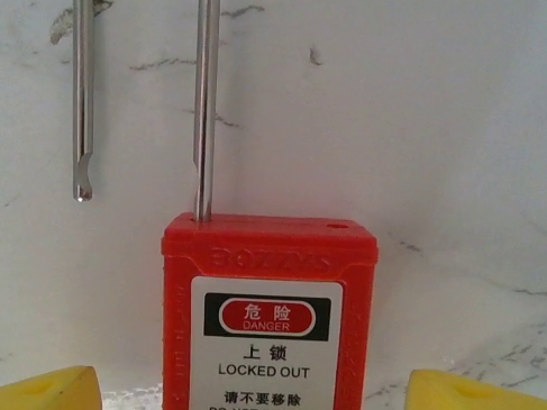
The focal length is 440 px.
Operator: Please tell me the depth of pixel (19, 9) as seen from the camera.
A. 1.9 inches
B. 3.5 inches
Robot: B
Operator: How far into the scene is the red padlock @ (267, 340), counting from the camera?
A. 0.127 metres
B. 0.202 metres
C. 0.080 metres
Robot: C
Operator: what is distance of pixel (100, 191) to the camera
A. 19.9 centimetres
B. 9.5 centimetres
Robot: B
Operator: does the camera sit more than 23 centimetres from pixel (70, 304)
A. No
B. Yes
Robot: A
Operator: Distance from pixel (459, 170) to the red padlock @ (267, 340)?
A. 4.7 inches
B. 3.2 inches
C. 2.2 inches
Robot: C
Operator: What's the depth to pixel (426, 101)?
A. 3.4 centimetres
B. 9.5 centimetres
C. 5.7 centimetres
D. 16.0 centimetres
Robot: B
